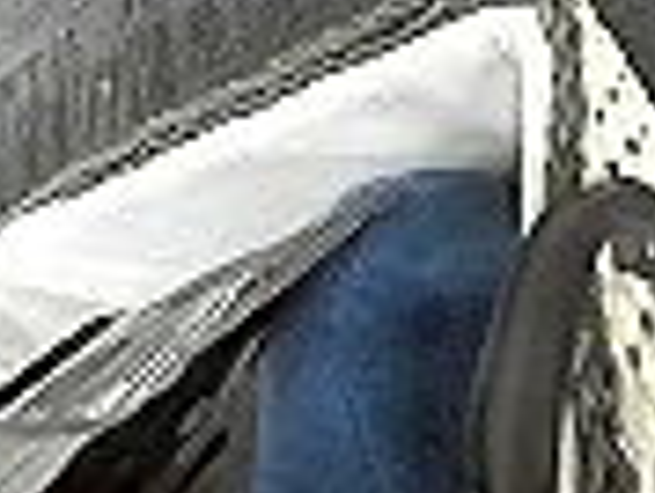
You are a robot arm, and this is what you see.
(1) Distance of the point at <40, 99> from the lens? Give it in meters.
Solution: 0.788 m
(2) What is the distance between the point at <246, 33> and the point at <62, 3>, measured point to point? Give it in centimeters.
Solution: 32.2 cm
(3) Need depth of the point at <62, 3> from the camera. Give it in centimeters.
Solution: 76.6 cm
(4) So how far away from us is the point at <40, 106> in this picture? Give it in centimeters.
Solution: 78.7 cm
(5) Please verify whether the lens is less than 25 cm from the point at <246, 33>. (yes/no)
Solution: no
